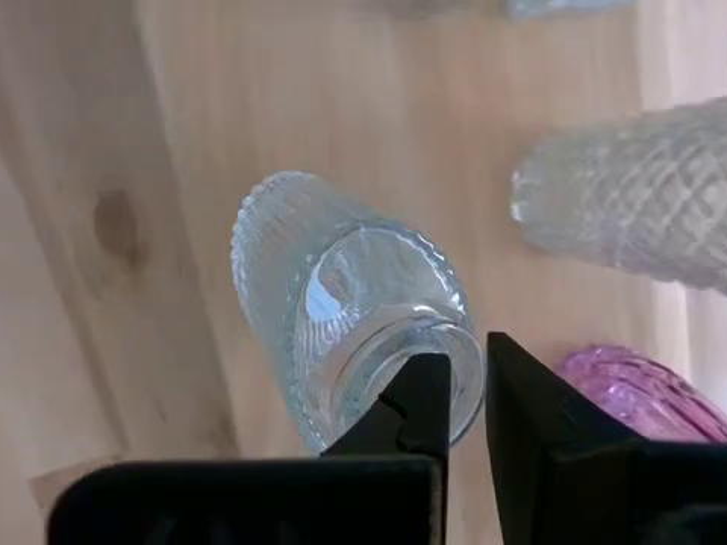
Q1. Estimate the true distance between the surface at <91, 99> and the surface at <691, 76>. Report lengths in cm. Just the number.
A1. 29.8

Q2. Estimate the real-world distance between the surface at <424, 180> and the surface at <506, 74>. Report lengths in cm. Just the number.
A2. 5.5

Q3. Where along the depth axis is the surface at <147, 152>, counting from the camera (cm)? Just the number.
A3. 22.0

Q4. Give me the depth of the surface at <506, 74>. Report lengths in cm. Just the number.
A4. 19.3

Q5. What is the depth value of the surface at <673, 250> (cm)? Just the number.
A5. 12.0

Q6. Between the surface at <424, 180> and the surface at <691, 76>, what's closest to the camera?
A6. surface at <424, 180>

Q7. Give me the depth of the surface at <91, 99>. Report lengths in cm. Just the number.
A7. 21.3

